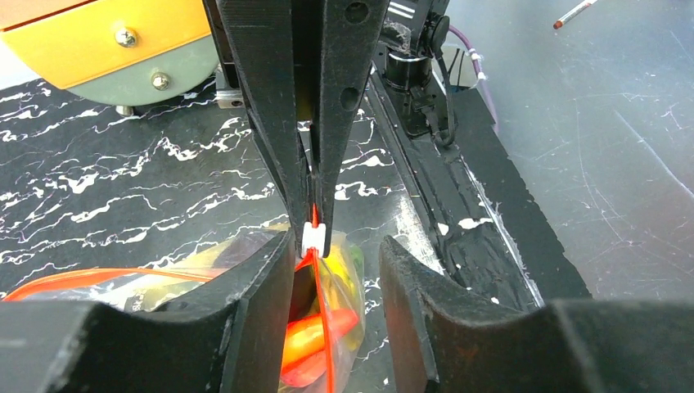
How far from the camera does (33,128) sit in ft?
1.761

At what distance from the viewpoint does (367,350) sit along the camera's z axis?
1.191ft

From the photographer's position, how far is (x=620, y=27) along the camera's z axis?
1.671 ft

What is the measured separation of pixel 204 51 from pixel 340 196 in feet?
0.869

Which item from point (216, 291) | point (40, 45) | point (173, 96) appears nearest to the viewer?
point (216, 291)

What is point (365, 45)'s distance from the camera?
12.5cm

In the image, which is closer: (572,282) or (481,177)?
(572,282)

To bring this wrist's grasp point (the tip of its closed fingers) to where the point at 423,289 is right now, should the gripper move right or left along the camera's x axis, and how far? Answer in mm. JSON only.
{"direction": "right", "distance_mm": 22}

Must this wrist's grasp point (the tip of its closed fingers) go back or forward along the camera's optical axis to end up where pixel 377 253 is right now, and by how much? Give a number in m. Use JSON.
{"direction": "forward", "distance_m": 0.256}

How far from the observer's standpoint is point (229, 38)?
115 millimetres

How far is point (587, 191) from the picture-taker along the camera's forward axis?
413 millimetres

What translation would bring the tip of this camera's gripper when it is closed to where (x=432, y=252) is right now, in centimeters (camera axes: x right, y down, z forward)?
(10.6, 4.1, 25.2)

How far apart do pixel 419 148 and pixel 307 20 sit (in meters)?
0.347

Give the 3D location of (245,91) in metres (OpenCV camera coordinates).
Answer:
(-0.038, -0.043, 0.140)

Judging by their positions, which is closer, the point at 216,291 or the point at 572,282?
the point at 216,291

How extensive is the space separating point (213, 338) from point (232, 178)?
1.401 ft

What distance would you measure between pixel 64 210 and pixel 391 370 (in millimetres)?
467

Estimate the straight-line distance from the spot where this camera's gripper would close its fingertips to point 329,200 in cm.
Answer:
2.2

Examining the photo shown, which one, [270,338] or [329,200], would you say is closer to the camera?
[270,338]

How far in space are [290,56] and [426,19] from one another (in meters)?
0.306

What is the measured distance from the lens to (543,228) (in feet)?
1.304

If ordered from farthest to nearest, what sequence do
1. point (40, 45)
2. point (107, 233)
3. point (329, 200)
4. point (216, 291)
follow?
point (107, 233) > point (40, 45) > point (329, 200) > point (216, 291)

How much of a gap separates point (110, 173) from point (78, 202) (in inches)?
2.12

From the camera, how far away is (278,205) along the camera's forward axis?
0.443 m

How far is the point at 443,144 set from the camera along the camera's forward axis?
1.471ft

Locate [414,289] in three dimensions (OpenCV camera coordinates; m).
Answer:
(0.018, 0.022, 0.088)

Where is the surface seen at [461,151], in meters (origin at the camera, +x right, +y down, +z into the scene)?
(0.154, -0.061, 0.447)
